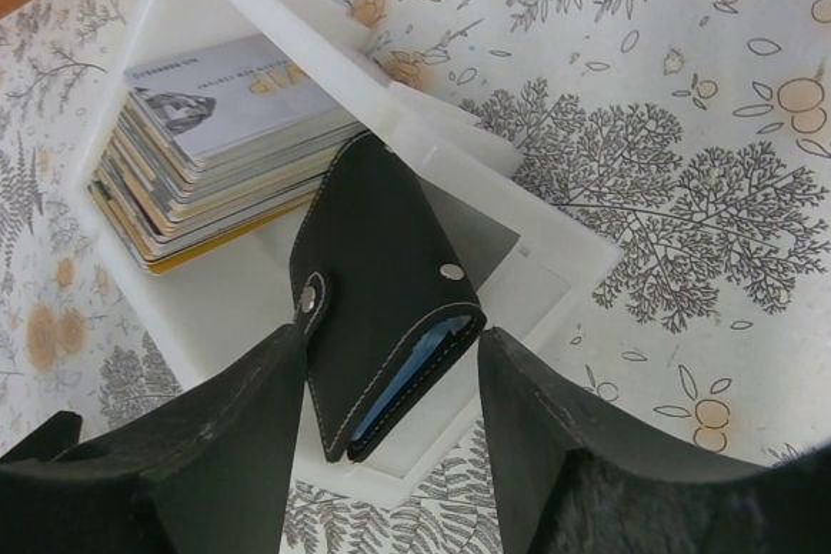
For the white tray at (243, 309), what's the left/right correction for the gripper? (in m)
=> left by 0.058 meters
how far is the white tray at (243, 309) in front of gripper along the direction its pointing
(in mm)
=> about 61 millimeters
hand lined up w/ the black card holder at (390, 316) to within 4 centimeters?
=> yes
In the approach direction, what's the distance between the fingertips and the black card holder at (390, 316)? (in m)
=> about 0.025 meters
